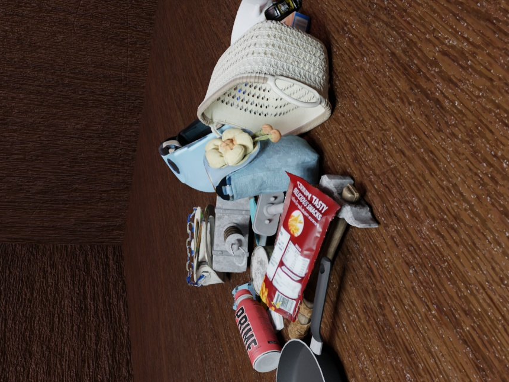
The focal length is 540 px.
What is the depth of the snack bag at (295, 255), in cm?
82.7
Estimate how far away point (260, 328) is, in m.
1.028
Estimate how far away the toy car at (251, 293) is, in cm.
118.9
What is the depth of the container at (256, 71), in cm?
93.0
